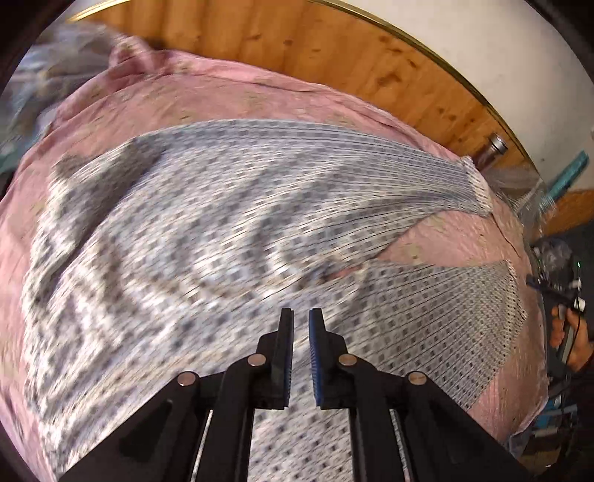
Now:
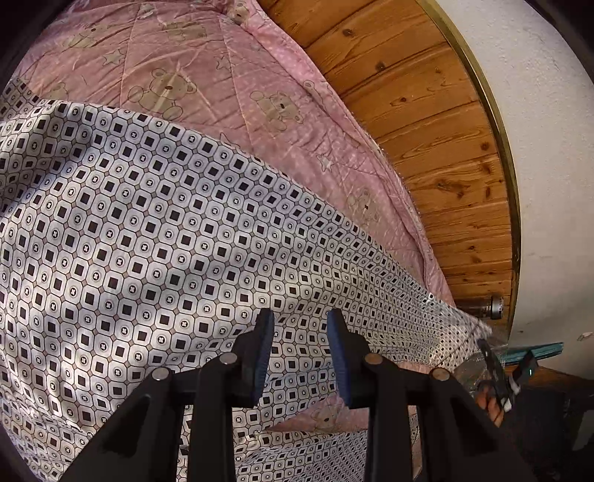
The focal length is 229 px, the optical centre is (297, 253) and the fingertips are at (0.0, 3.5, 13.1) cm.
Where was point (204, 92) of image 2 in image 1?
[204, 111]
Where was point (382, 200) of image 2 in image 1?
[351, 114]
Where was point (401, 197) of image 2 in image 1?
[363, 106]
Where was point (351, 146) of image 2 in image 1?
[307, 96]
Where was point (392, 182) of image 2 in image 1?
[349, 100]
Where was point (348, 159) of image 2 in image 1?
[311, 103]
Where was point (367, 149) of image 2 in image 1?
[319, 91]
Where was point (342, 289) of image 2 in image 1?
[358, 163]
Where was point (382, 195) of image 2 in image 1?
[349, 111]
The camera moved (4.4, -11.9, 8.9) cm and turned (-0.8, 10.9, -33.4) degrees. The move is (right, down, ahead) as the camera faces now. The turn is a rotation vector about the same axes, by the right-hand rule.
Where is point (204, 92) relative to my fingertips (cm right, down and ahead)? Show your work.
Match in image 1: (204, 111)
Lens distortion: too large to triangulate
Depth by eye ~ 16.1 cm
Right of the camera ~ -8.8 cm
Down from the camera ~ -15.1 cm
From the fingertips = (right, down, depth) - fingertips = (-8.8, -15.1, 16.1) - (0.0, 3.5, 13.1) = (-8.8, -18.6, 3.0) cm
Would closing now pinch that exact spot? no
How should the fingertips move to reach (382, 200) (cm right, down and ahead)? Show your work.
Match in image 1: (351, 114)
Lens distortion: too large to triangulate
Depth by eye ~ 32.5 cm
Right of the camera ~ 13.0 cm
Down from the camera ~ -8.2 cm
From the fingertips = (right, down, depth) - fingertips = (13.0, -8.2, 32.5) - (0.0, 3.5, 13.1) = (13.0, -11.7, 19.4) cm
Would closing now pinch that exact spot? no
